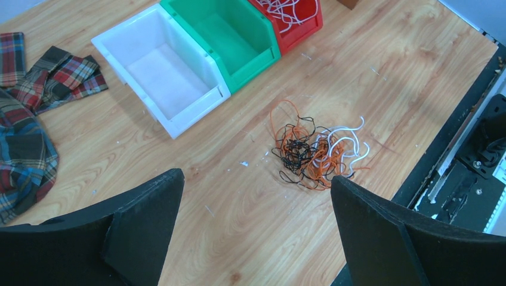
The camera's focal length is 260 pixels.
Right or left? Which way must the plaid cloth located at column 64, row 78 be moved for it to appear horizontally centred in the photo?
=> right
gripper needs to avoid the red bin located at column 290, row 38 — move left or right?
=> left
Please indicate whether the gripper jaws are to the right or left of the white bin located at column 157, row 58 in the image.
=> right
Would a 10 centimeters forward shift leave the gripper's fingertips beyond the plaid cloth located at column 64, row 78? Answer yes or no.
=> no
